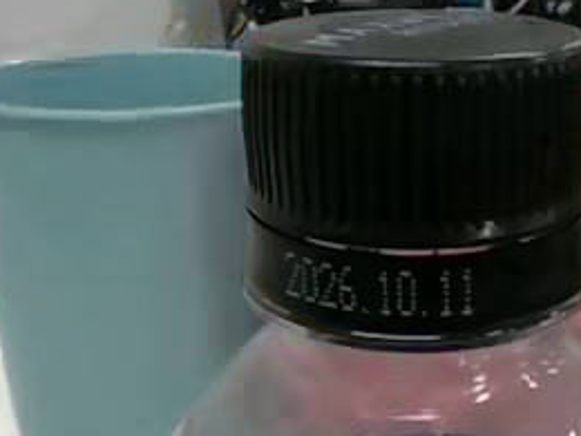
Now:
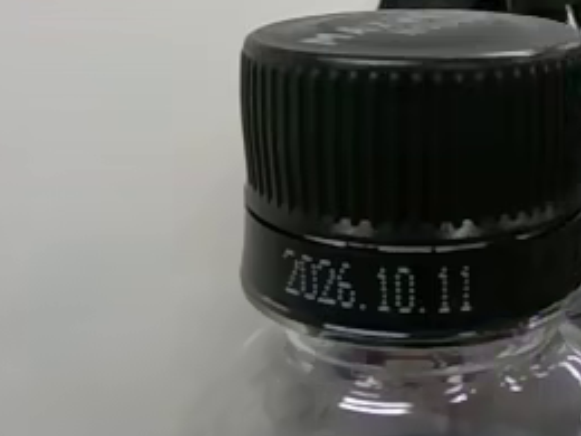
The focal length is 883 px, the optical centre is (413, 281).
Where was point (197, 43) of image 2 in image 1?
out of view
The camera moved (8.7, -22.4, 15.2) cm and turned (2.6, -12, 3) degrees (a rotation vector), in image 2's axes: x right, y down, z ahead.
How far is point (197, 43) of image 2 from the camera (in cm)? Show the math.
In image 1: out of view, so can't triangulate
Depth by eye ≈ 160.7 cm
